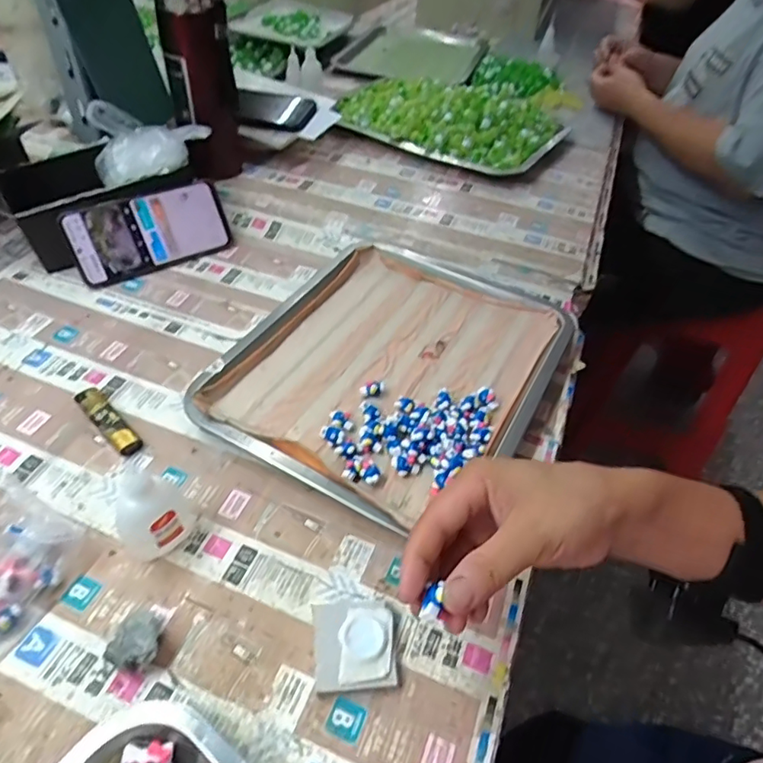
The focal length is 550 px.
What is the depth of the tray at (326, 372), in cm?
51.3
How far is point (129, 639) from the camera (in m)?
0.321
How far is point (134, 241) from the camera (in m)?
0.596
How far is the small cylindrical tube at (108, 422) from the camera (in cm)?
45.5
